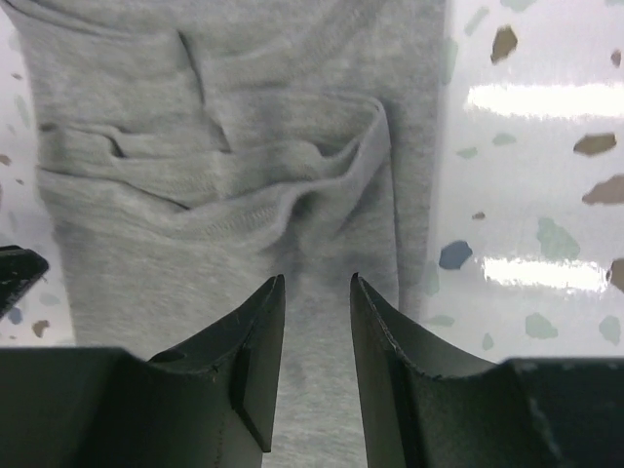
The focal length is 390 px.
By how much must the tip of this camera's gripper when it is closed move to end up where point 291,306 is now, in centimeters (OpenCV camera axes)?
(-1.3, 1.6, 4.7)

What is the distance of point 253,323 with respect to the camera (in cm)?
9.5

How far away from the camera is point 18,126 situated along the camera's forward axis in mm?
216

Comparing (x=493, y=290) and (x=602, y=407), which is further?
(x=493, y=290)

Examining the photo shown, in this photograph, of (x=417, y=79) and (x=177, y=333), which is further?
(x=177, y=333)

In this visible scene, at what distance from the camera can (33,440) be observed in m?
0.029

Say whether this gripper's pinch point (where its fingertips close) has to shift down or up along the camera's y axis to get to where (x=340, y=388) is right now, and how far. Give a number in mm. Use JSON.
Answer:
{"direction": "down", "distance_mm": 64}

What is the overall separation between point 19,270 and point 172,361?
145 millimetres

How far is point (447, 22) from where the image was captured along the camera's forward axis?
0.147 m

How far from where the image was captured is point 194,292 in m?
0.208

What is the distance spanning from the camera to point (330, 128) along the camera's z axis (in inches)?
6.55

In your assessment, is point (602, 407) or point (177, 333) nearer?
point (602, 407)

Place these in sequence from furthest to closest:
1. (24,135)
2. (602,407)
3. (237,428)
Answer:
(24,135) → (237,428) → (602,407)

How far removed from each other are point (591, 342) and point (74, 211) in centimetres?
26.3

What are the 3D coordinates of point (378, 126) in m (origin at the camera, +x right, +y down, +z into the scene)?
(0.024, -0.046, 0.154)

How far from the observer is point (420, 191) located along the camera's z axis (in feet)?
0.553

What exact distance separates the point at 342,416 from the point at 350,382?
0.079 feet

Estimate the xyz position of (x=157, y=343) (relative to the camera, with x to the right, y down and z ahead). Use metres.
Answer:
(-0.096, 0.062, 0.226)

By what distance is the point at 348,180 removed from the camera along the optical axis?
15.1 centimetres

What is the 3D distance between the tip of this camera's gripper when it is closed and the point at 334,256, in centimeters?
3.5

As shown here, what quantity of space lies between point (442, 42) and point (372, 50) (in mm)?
27

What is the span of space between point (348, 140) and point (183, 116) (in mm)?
82

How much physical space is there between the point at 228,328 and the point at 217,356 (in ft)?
0.063

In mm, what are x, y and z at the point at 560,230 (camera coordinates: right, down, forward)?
(100, -4, 158)

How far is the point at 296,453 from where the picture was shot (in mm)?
219

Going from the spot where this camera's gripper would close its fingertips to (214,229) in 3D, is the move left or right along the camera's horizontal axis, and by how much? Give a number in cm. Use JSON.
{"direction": "left", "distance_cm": 4.6}

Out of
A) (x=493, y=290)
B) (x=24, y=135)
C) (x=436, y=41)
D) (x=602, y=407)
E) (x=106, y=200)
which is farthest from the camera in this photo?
(x=24, y=135)
